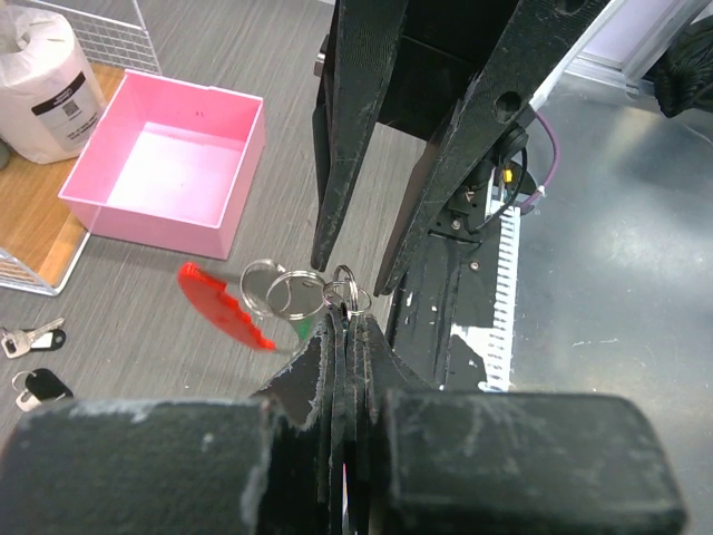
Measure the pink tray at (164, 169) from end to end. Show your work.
Actual size ≈ 17.8 cm
Edges: (146, 243), (179, 81)
Apparent size = sqrt((179 - 146)^2 + (243 - 81)^2) = 165 px
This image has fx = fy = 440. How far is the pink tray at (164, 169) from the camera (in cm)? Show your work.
Distance = focal length * actual size / apparent size = 440 * 17.8 / 165 = 47.5 cm
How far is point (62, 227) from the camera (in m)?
0.446
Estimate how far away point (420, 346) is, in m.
0.460
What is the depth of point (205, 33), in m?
0.604
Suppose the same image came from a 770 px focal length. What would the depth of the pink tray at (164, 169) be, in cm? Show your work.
Distance = focal length * actual size / apparent size = 770 * 17.8 / 165 = 83.1 cm
